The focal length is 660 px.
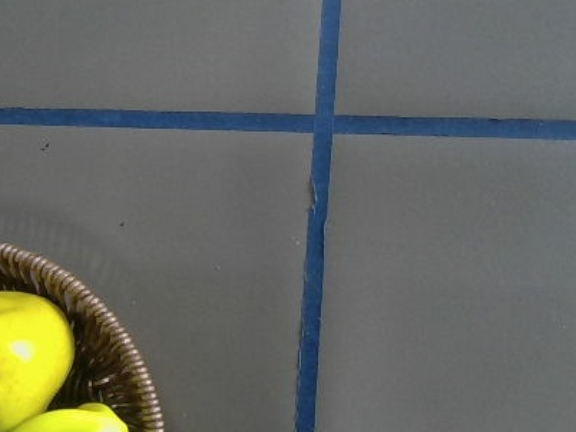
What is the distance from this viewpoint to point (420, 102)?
0.35 metres

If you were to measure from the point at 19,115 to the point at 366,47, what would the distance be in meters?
0.20

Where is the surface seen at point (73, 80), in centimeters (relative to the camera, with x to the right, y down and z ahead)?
(-12.4, -7.8, 37.8)

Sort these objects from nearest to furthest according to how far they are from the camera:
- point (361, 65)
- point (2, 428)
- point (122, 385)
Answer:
point (2, 428)
point (122, 385)
point (361, 65)

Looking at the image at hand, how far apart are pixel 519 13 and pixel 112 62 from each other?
0.22m

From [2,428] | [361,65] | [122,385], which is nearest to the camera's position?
[2,428]

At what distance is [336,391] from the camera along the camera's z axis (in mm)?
348

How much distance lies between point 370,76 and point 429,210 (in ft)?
0.26

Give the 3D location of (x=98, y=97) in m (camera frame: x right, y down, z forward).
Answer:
(-0.109, -0.068, 0.376)

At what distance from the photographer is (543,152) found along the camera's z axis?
1.131 ft

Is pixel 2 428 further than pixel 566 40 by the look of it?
No

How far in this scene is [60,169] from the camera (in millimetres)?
375

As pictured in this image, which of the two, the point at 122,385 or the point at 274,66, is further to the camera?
the point at 274,66

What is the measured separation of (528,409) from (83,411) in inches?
8.59

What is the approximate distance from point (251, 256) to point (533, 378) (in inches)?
6.16

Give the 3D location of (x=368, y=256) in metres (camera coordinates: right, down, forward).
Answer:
(0.043, 0.022, 0.351)

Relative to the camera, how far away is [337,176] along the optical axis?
0.36 metres

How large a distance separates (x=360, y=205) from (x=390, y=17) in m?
0.10

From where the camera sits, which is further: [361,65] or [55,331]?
[361,65]

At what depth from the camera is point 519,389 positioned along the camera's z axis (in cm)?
33.9

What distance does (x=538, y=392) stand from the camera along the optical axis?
0.34 meters

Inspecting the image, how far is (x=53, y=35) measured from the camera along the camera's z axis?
382 mm

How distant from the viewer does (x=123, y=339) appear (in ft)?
1.04
